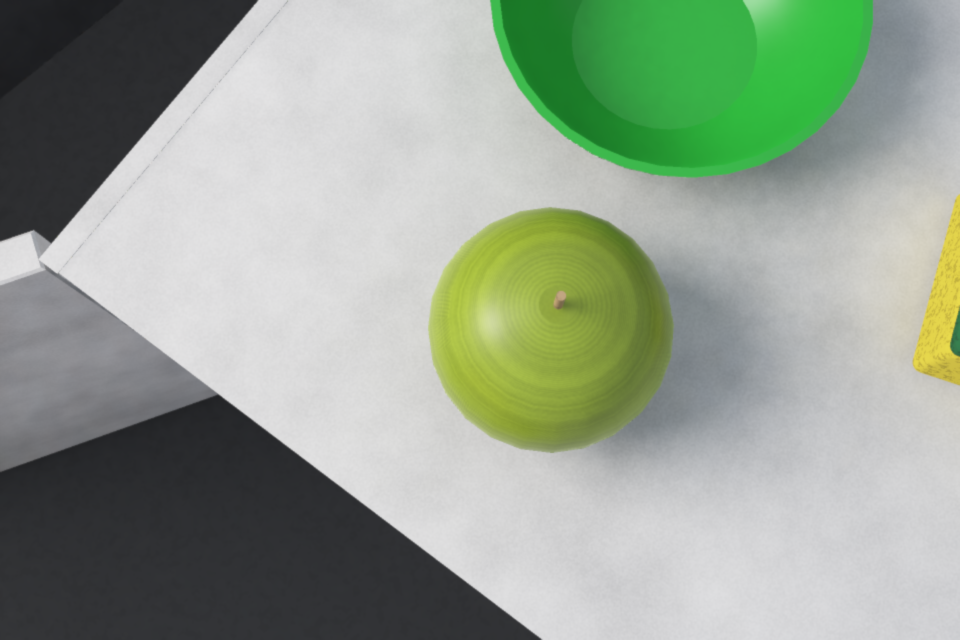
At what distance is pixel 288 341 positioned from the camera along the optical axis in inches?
14.06

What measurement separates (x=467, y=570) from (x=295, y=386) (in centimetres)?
7.8

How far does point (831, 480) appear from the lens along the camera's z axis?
0.349 metres

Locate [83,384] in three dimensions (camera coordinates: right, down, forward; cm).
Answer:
(-17.7, 2.9, 50.6)

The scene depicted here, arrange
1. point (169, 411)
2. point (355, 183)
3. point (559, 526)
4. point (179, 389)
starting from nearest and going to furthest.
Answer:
point (559, 526) < point (355, 183) < point (179, 389) < point (169, 411)

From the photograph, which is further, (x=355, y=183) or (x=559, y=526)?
(x=355, y=183)

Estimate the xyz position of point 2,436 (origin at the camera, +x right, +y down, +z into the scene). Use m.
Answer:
(-0.229, 0.056, 0.543)

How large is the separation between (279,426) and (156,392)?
0.783 feet

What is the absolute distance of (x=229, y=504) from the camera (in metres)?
0.612

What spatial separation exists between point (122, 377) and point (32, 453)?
11.7cm

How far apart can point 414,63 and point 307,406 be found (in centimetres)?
11.9

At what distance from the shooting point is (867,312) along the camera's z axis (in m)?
0.360

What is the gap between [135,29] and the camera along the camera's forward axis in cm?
67.0

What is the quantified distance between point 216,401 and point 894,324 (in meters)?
0.385

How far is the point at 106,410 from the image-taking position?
0.567 meters

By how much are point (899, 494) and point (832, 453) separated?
0.077 ft

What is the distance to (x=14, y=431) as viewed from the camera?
542mm

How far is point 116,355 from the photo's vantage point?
1.580 feet

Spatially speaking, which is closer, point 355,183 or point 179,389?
point 355,183

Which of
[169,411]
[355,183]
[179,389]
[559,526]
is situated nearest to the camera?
[559,526]

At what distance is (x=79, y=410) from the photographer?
548mm

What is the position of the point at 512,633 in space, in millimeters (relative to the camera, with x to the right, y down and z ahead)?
(17, 166, 599)
